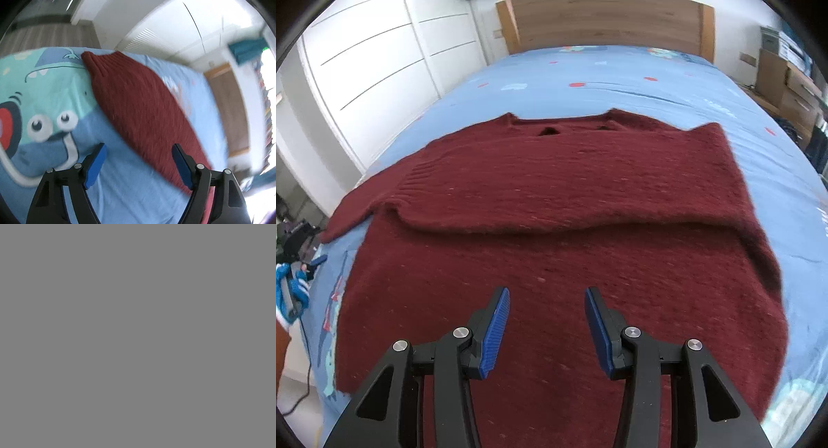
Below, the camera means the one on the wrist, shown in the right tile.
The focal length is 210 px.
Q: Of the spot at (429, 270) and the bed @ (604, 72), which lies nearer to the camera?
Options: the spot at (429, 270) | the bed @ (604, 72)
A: the spot at (429, 270)
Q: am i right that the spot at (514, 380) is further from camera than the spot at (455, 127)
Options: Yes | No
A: No
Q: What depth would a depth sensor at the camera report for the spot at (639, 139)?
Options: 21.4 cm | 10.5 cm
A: 21.4 cm
